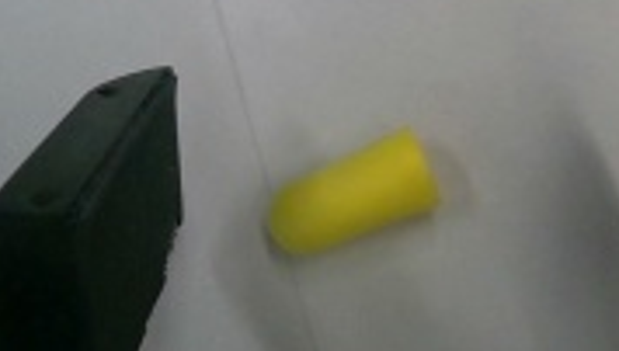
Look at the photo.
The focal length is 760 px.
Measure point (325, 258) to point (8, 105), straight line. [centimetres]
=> The distance is about 5.7 centimetres.
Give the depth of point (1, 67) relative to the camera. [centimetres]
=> About 12.6 centimetres.
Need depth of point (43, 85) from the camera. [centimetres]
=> I'd estimate 12.5 centimetres.
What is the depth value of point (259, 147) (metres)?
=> Maybe 0.121 metres.
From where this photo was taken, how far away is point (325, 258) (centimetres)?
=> The depth is 11.7 centimetres.
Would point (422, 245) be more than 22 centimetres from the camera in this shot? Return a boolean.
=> False
